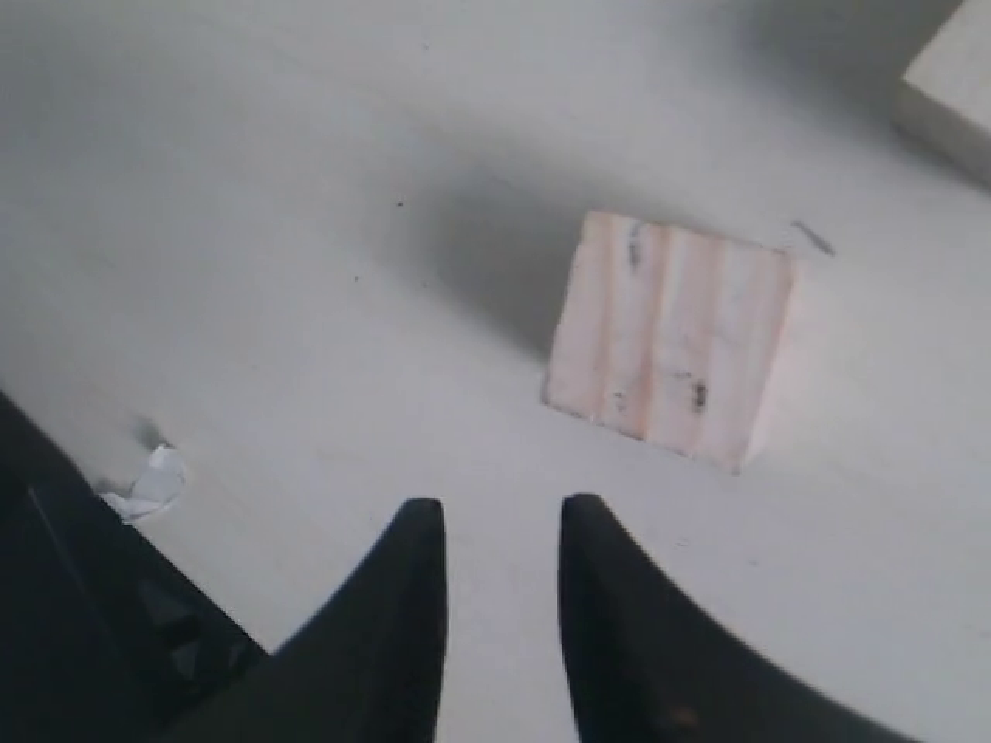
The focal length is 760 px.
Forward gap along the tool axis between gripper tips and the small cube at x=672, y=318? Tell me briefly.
About 6.4 cm along the axis.
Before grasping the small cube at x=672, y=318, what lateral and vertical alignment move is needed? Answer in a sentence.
Go 4.0 cm right and 1.8 cm up.
